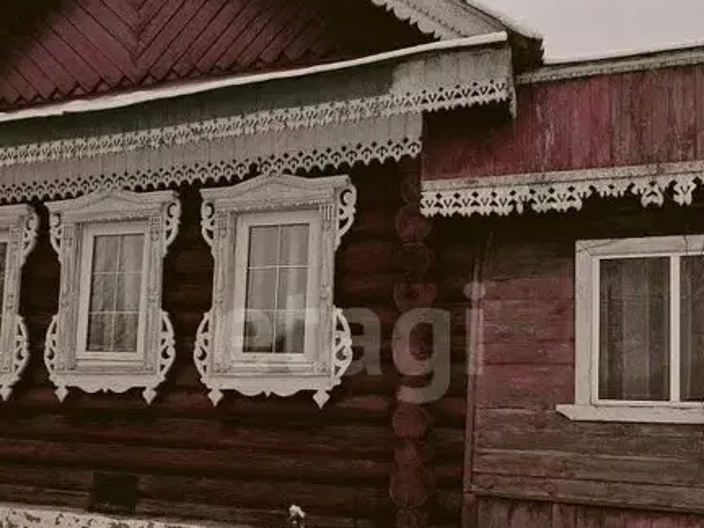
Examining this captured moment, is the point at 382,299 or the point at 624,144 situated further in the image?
the point at 382,299

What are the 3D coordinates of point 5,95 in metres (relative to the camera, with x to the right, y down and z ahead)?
(-3.89, -1.86, 9.27)

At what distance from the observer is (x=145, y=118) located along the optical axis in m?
7.40

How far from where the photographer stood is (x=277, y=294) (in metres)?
7.34

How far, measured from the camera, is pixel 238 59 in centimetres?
796

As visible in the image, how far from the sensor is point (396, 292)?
21.3 feet

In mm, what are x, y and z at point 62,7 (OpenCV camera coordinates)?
(-3171, -2779, 9149)

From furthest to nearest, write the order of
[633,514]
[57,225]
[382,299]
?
[57,225], [382,299], [633,514]

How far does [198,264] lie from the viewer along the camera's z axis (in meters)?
7.71

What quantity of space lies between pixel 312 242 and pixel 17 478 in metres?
4.02

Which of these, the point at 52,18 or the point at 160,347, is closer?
the point at 160,347

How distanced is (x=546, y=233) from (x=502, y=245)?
35 cm

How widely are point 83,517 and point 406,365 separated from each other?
11.7 feet

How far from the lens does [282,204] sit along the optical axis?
24.2 feet

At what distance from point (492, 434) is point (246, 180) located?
3249 millimetres

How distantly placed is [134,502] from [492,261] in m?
4.13

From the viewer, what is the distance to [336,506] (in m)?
6.74

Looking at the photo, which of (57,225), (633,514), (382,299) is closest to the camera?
(633,514)

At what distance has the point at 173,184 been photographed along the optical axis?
26.2ft

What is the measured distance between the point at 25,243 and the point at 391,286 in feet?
13.4

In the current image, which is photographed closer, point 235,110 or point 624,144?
point 624,144

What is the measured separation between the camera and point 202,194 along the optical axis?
768cm

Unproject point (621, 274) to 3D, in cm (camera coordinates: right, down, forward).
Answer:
(202, 9, 604)
